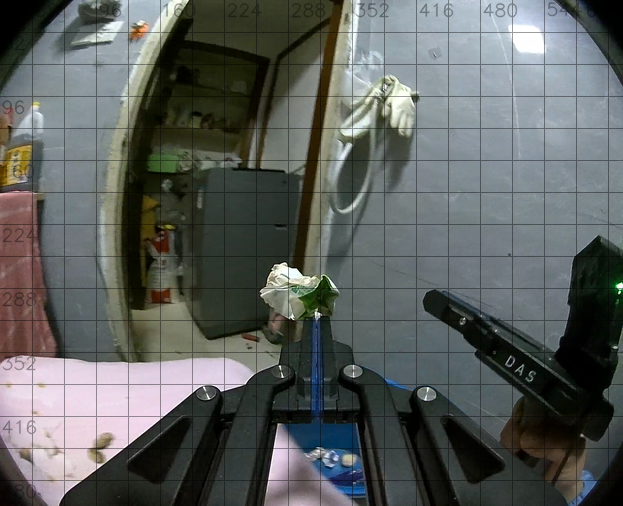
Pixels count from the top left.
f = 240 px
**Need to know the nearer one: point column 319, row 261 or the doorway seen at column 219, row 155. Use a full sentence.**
Comparing point column 319, row 261 and the doorway seen at column 219, row 155, the smaller distance from the camera belongs to point column 319, row 261.

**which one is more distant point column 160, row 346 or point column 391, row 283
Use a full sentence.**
Given point column 160, row 346 and point column 391, row 283, the farther one from the lens is point column 160, row 346.

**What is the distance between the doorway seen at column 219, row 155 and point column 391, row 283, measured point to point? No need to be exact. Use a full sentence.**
The doorway seen at column 219, row 155 and point column 391, row 283 are 1689 mm apart.

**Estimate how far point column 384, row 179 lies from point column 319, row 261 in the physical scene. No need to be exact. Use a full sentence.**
The 3D distance between point column 319, row 261 and point column 384, row 179 comes to 388 mm.

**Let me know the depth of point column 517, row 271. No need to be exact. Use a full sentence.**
Looking through the camera, point column 517, row 271 is about 437 mm away.

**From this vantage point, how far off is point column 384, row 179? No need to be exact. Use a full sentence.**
The estimated depth of point column 384, row 179 from the camera is 776 mm.

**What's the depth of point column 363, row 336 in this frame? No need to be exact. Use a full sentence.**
The camera sees point column 363, row 336 at a depth of 873 mm.

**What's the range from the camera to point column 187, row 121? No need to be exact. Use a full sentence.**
The z-distance from the camera to point column 187, row 121 is 1455 mm.

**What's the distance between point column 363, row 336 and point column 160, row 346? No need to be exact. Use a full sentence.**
In the real scene, point column 363, row 336 and point column 160, row 346 are separated by 968 mm, point to point.

